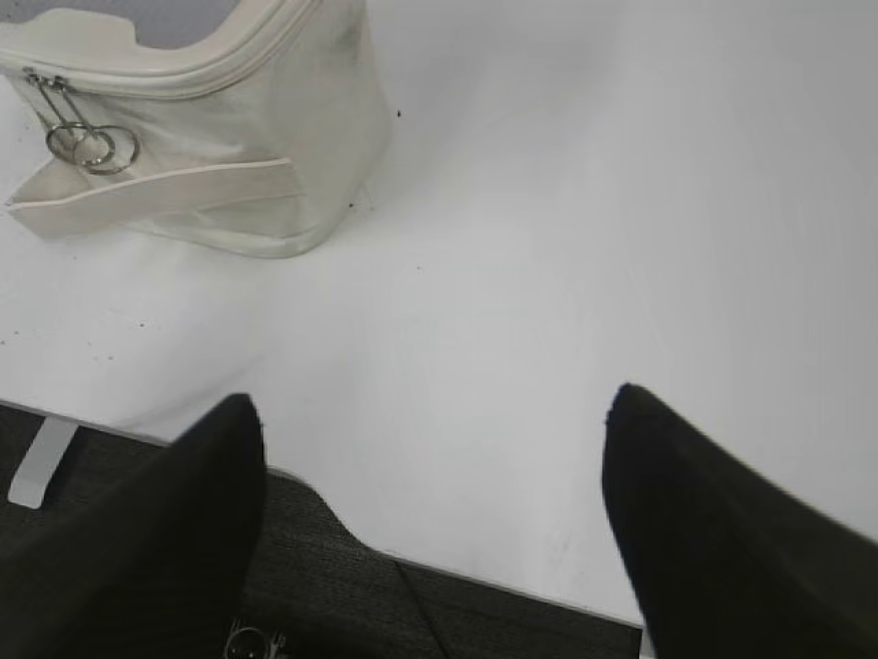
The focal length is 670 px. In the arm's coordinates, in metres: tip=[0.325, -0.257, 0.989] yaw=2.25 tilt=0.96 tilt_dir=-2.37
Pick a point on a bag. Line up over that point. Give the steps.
Bag: pixel (242, 109)
Spot straight below the gripper: (488, 592)
Gap right in the image ≈ -0.099 m
Gap up in the image ≈ 0.199 m
Image right, in the arm's axes = (cos(yaw), sin(yaw)) = (cos(2.25), sin(2.25)) = (-0.628, 0.778)
Image up, in the arm's axes = (-sin(yaw), cos(yaw)) = (-0.778, -0.628)
Move = gap right * image right + gap up * image up = -0.099 * (-0.628, 0.778) + 0.199 * (-0.778, -0.628) = (-0.093, -0.202) m
Target = tip + move = (0.325, -0.257) + (-0.093, -0.202) = (0.232, -0.459) m
Length of the move = sqrt((-0.093)^2 + (-0.202)^2) = 0.222 m
Lined up before moving (within 0.02 m)? 0.222 >= 0.02, so no
